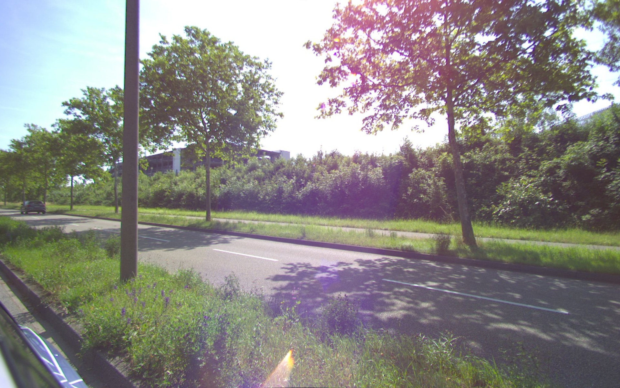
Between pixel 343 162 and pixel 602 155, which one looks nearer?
pixel 602 155

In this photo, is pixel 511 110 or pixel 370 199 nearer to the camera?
pixel 511 110

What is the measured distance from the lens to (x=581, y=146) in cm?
1980

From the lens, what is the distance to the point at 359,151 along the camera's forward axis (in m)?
30.5

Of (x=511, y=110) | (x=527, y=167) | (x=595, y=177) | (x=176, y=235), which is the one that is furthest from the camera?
(x=527, y=167)

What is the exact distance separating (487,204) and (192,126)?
19.0m

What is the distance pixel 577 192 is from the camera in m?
17.5

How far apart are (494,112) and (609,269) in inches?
275

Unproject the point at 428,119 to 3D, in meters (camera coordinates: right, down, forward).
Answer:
(5.11, -2.95, 13.33)

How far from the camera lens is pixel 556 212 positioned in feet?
57.2

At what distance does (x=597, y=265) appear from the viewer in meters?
6.83

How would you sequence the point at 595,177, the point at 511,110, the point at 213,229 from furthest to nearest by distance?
the point at 595,177 → the point at 213,229 → the point at 511,110

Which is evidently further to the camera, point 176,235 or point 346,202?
point 346,202

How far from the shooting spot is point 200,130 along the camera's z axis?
1947cm

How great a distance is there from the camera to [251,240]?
1323 cm

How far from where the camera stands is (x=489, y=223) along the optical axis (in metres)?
18.8

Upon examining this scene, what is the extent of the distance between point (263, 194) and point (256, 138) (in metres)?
15.2

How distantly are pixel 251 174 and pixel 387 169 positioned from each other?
71.4ft

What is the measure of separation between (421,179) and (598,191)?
9704 mm

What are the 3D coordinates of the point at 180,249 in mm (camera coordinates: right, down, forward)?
(-4110, 1797, 10622)

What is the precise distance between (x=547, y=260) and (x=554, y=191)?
45.8 ft

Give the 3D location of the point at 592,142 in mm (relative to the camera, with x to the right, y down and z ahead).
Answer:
(17036, -2884, 19101)

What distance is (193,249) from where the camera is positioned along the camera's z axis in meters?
10.6
